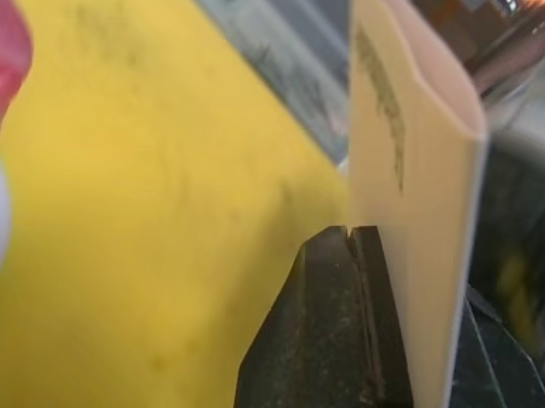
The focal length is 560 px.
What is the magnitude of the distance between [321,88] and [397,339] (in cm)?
43.9

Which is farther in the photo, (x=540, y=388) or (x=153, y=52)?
(x=153, y=52)

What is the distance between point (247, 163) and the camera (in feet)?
1.058

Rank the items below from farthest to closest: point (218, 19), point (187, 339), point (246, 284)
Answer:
point (218, 19)
point (246, 284)
point (187, 339)

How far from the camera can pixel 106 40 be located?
0.294 m

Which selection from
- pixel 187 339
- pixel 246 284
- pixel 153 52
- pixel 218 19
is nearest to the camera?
pixel 187 339

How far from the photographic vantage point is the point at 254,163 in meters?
0.328

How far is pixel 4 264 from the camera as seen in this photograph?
176mm

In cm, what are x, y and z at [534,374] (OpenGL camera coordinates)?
(3.1, -2.0, -6.3)

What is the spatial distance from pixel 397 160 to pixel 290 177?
288 mm

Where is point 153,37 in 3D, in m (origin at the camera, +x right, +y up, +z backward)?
(-0.070, 0.098, -0.334)

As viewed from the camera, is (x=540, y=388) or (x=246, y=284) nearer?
(x=540, y=388)

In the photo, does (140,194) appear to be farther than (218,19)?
No

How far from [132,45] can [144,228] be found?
129 mm

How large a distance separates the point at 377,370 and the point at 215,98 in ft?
0.982

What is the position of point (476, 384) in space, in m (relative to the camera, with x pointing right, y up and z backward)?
(0.022, -0.020, -0.059)

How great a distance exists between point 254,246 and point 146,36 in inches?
5.67

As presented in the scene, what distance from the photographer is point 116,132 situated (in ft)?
0.831

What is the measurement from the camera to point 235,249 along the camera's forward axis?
0.863 ft

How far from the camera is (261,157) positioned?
33.9 cm

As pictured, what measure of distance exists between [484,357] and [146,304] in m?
0.159

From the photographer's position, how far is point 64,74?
9.92 inches

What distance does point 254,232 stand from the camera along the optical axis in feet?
0.929
